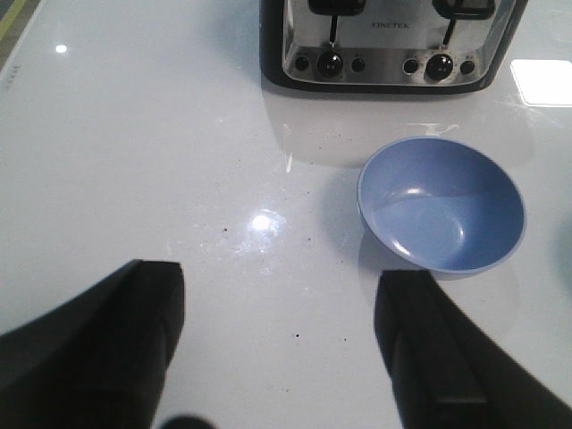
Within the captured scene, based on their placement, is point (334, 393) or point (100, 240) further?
point (100, 240)

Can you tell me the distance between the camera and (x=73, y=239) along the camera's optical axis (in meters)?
0.400

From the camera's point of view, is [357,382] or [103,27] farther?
[103,27]

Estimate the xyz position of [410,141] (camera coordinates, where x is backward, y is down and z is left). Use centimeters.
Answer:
(-39.5, -4.8, -11.2)

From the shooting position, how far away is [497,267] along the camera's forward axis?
0.386m

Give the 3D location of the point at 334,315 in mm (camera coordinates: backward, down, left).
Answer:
(-360, 99, -39)

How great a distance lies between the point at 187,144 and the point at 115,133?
0.261 feet

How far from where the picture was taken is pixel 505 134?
1.552 ft

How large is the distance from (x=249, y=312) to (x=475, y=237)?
8.10 inches

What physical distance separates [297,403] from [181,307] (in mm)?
250

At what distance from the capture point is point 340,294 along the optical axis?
370 millimetres

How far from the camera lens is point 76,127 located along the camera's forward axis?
47.8 centimetres

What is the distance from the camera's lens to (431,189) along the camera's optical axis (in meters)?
0.418

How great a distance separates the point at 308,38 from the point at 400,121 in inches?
5.29

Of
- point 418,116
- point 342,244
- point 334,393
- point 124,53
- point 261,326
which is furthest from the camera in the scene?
point 124,53

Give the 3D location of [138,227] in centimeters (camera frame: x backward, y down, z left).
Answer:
(-40.7, 3.0, 13.8)

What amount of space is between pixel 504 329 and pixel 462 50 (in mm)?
273

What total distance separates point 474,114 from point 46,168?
1.501ft

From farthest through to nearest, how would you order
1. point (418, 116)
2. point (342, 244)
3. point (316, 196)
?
point (418, 116)
point (316, 196)
point (342, 244)

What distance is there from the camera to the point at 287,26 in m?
0.434

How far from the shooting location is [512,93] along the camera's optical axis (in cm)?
50.9

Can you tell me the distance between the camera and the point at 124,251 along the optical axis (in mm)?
393

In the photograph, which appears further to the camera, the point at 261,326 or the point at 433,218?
the point at 433,218
